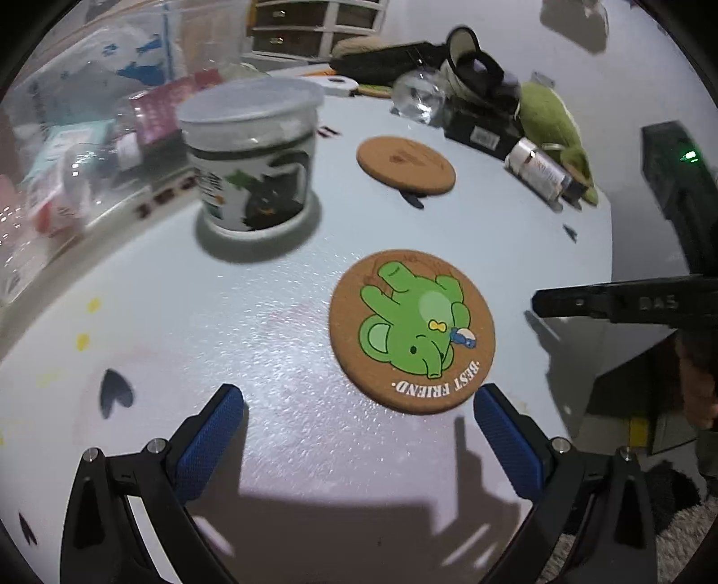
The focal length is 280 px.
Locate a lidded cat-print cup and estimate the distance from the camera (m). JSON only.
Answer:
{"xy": [251, 157], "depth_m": 0.116}

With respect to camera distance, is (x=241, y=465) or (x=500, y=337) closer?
(x=241, y=465)

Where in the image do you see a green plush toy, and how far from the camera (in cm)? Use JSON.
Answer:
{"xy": [552, 121], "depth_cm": 27.8}

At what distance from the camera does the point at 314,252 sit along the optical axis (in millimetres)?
167

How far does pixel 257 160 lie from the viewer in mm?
119

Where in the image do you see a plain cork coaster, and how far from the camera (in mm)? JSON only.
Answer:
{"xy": [406, 163], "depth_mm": 225}

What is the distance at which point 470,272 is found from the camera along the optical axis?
0.589 feet

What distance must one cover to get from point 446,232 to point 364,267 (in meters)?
0.08

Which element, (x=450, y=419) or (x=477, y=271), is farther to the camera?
(x=477, y=271)

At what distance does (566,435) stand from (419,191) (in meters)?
0.22

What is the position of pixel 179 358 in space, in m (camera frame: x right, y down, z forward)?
(-0.093, 0.026, 0.121)

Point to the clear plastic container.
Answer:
(67, 117)

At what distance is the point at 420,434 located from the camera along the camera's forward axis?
122mm

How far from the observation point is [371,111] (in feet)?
1.00

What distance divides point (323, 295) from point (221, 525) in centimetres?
13.3

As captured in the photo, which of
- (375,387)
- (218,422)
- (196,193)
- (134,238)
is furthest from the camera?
(196,193)

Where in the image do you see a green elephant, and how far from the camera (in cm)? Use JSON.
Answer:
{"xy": [411, 330], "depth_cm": 14.3}

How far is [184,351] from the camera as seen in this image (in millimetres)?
123

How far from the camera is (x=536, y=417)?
0.13m

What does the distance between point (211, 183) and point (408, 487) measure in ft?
0.61

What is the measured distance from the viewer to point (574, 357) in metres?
0.16

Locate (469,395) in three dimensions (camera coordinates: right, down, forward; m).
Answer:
(0.059, 0.046, 0.131)
